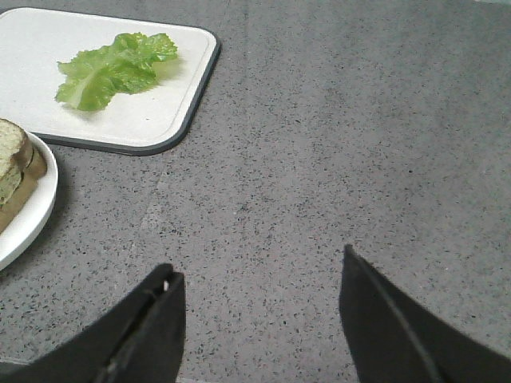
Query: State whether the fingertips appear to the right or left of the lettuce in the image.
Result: Right
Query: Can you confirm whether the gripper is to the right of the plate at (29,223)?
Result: Yes
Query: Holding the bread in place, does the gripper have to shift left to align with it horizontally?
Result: Yes
